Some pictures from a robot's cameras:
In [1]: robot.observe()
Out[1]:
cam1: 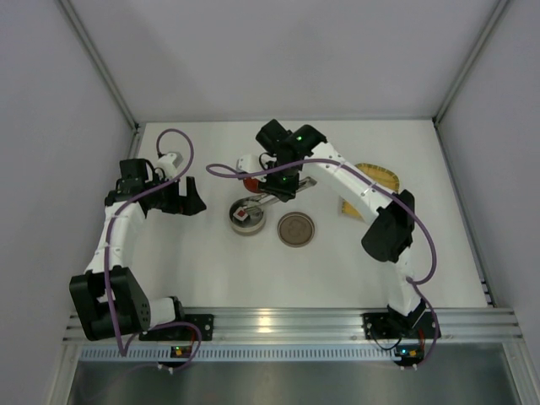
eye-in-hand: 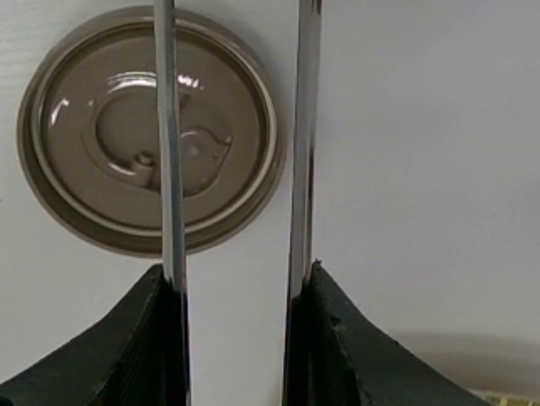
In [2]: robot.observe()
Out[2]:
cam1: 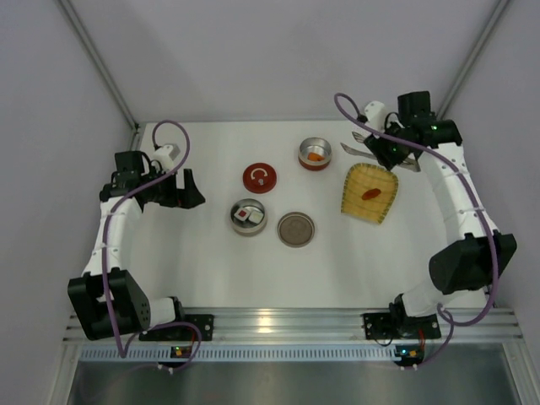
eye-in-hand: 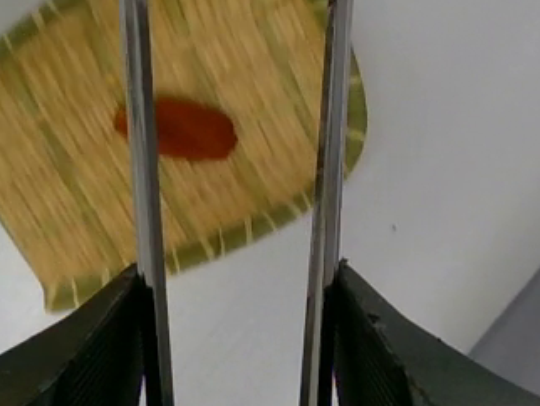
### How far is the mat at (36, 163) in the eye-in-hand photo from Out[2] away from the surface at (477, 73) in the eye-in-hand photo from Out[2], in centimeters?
27.8

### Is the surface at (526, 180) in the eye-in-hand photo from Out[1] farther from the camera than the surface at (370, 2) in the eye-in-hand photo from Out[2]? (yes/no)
no

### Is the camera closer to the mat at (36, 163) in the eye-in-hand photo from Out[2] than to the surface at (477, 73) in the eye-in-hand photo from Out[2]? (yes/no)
yes

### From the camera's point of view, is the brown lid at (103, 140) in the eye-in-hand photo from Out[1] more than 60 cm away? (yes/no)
no

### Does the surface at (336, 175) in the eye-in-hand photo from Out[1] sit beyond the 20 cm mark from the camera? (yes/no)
yes

